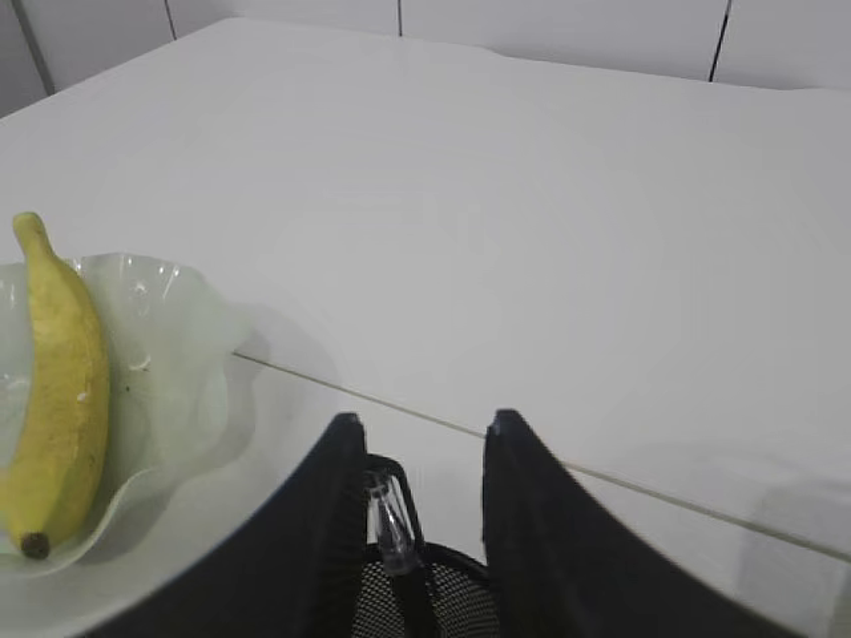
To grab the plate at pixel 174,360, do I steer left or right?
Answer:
Left.
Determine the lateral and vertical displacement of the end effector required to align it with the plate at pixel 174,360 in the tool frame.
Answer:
You'd move 14.4 centimetres left and 12.6 centimetres down.
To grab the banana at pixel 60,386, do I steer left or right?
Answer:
Left.
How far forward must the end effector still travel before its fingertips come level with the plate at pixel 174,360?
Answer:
Around 24.6 centimetres forward.
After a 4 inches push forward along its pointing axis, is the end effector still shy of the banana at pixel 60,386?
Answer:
yep
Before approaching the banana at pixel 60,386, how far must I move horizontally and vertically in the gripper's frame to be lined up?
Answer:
Move 19.1 centimetres left and 11.8 centimetres down.
